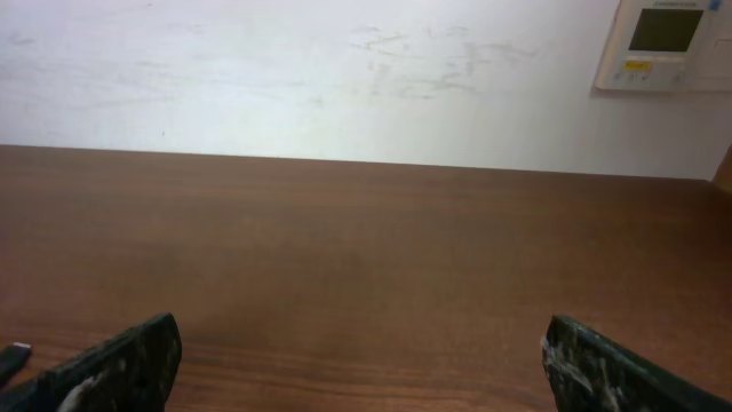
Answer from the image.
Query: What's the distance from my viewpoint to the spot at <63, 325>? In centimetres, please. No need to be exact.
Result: 31 cm.
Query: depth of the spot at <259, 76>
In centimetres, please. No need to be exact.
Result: 57 cm.
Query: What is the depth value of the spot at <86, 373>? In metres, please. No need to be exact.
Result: 0.06 m.
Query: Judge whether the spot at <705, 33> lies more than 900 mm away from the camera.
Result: Nope.
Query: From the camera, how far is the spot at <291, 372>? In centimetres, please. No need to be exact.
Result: 28 cm.
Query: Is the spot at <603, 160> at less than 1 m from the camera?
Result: Yep.
